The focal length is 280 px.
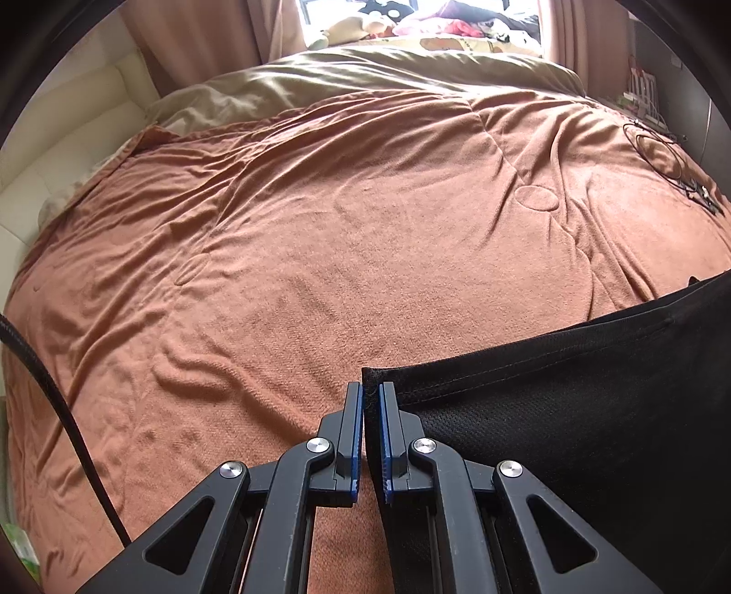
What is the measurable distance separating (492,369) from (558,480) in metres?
0.067

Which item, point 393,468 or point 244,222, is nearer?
point 393,468

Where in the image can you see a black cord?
(50, 397)

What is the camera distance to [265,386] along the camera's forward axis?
0.165m

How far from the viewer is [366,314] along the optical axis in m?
0.189

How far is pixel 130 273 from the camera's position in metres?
0.272

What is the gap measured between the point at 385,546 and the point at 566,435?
101 millimetres

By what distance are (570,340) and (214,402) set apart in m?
0.224

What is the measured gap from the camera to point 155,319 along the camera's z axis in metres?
0.231

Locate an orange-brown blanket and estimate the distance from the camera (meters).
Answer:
[342, 229], 0.254 meters

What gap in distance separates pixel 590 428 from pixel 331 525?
13.8 centimetres

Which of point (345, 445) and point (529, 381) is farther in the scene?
point (529, 381)

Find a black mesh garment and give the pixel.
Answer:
[570, 402]

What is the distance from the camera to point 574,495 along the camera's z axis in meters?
0.085

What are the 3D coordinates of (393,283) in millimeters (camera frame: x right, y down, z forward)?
(19, -23, 202)

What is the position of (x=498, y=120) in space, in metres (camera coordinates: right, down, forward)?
(0.205, -0.306, 0.326)

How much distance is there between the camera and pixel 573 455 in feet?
0.310

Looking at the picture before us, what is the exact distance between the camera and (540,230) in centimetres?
21.1

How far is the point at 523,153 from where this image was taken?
281mm

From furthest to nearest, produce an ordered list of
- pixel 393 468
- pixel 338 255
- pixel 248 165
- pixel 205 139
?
pixel 205 139 → pixel 248 165 → pixel 338 255 → pixel 393 468
